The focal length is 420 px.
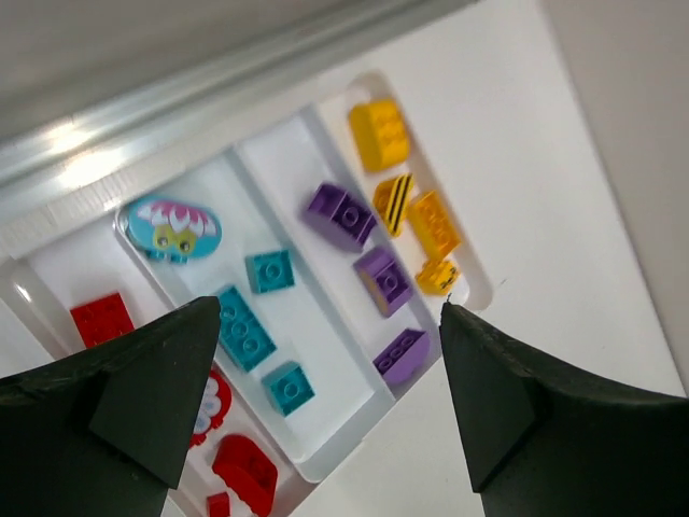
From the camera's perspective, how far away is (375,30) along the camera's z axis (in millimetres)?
436

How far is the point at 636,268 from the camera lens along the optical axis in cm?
64.2

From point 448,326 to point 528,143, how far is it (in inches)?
18.56

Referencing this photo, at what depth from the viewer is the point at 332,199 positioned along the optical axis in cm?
34.9

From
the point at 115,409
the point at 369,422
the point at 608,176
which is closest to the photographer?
the point at 115,409

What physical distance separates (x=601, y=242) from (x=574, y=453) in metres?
0.63

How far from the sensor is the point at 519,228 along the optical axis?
0.52 m

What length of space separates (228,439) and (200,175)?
0.21 m

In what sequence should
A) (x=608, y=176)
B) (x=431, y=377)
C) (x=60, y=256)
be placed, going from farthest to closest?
(x=608, y=176) → (x=431, y=377) → (x=60, y=256)

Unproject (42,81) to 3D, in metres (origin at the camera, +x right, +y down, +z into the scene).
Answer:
(-0.199, -0.119, 0.275)

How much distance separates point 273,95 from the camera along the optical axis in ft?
1.22

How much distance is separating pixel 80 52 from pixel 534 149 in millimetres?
490

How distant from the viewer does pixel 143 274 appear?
31.3cm

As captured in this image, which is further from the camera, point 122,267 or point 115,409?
point 122,267

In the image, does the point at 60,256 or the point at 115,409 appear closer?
the point at 115,409

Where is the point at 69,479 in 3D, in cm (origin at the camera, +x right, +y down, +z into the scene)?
(-4.6, 3.7, 7.0)

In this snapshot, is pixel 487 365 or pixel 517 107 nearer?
pixel 487 365

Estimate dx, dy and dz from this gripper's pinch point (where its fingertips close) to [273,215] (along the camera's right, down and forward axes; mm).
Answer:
(-53, -56, 206)

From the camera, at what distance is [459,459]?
46.3cm

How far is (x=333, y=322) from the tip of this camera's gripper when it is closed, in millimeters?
239

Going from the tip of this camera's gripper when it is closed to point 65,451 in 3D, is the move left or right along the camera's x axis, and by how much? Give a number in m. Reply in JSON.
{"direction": "left", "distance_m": 0.040}

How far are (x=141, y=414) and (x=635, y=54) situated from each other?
62.9 centimetres

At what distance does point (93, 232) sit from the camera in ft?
0.98

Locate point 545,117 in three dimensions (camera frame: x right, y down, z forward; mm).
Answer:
(261, -188, 546)

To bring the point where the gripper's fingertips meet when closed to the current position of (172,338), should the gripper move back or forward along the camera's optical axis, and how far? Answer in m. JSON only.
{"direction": "back", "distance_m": 0.039}

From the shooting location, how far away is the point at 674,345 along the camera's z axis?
671mm

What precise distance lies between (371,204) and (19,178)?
0.913ft
